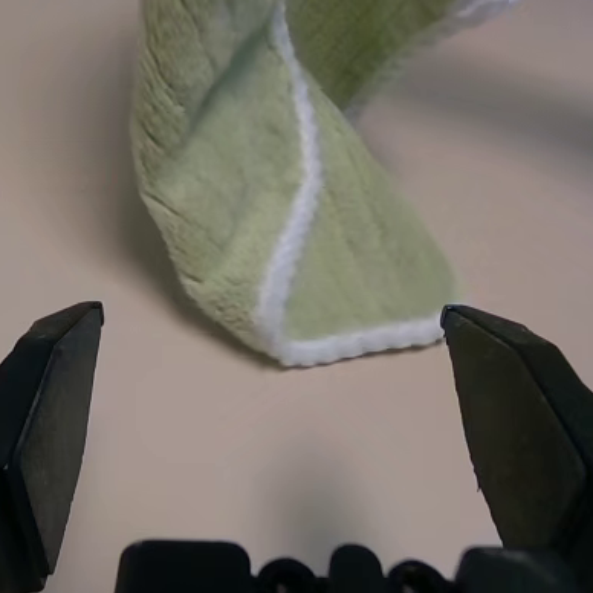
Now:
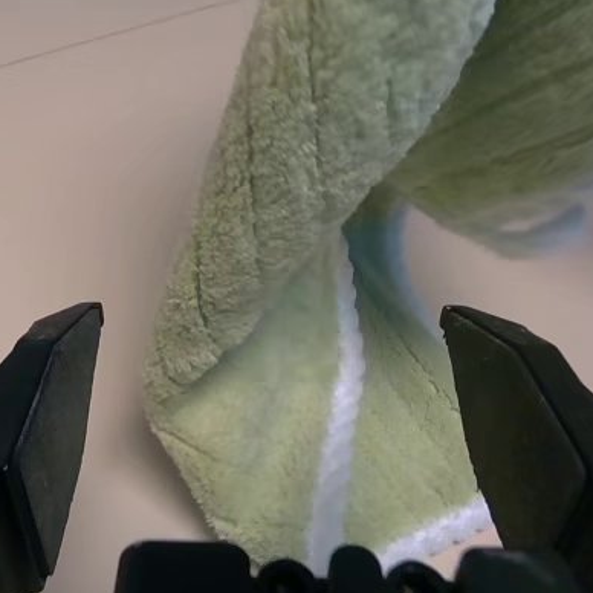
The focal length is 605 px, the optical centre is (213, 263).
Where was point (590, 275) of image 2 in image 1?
[465, 148]
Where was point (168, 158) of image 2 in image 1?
[81, 74]
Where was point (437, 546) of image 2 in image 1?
[350, 334]
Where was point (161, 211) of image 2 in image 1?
[79, 115]
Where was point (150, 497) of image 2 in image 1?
hidden
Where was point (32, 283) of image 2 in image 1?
out of view
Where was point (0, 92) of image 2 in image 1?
out of view
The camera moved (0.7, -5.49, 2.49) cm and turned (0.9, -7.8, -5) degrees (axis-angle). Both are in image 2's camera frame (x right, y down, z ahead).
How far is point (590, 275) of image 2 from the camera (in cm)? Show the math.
Match in image 1: (465, 148)
Lens distortion: small
Corrected for the turn = (465, 148) rotated by (-0.9, 7.8, 5) degrees = (577, 178)
Parallax in y = 178 − 275 = -97 px
Pixels from centre = 178 − 263 = -85 px
Depth = (focal length × move down − pixels from centre × move ahead) / parallax = (605 × (-5.49) − (-85) × 2.49) / (-97) = (-3321.45 − (-211.65)) / (-97) = -3109.8 / (-97) = 32.1 cm
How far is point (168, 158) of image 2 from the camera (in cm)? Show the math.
Match in image 1: (81, 74)
Lens distortion: small
Corrected for the turn = (81, 74) rotated by (-0.9, 7.8, 5) degrees = (182, 81)
Parallax in y = 81 − 158 = -77 px
Pixels from centre = 81 − 263 = -182 px
Depth = (focal length × move down − pixels from centre × move ahead) / parallax = (605 × (-5.49) − (-182) × 2.49) / (-77) = (-3321.45 − (-453.18)) / (-77) = -2868.27 / (-77) = 37.3 cm
